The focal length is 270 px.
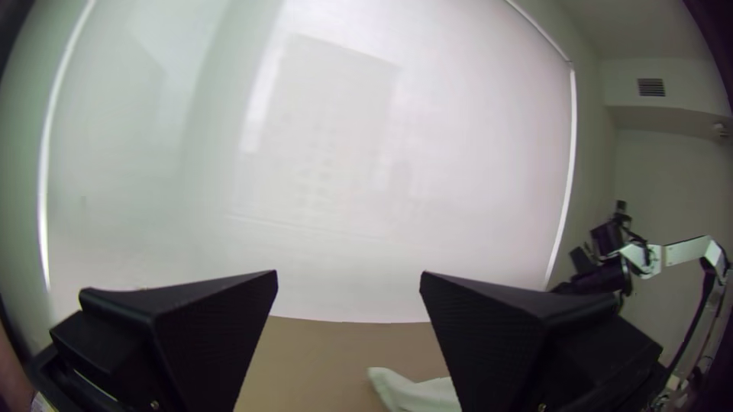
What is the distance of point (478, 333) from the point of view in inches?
2.49

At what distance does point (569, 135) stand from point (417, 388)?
1200 mm

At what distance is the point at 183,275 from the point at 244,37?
1.819 ft

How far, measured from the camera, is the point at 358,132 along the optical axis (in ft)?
1.90

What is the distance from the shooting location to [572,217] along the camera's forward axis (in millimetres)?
888

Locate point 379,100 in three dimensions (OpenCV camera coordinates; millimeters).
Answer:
(69, -255, 579)

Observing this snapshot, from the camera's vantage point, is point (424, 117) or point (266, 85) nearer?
point (266, 85)

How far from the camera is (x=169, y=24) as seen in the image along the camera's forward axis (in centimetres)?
39.5

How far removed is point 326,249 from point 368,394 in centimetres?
33.0

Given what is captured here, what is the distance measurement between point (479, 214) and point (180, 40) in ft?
3.04

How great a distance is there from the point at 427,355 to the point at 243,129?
62.8 cm

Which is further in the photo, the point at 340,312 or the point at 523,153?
the point at 523,153

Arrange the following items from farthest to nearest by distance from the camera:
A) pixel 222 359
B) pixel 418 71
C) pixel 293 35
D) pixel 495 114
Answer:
pixel 495 114 → pixel 418 71 → pixel 293 35 → pixel 222 359

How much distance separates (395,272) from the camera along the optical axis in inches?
25.87

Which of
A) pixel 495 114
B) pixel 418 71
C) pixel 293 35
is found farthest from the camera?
pixel 495 114

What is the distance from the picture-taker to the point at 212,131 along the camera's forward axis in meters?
0.48

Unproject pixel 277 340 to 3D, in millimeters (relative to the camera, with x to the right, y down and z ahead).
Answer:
(-141, 257, 457)

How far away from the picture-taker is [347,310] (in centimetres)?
62.7

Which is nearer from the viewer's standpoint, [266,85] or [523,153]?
[266,85]

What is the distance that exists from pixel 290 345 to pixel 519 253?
2.723ft

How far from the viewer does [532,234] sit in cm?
83.1

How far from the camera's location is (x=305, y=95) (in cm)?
52.9

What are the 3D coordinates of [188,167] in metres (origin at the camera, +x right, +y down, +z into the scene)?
(-0.339, -0.088, 0.476)
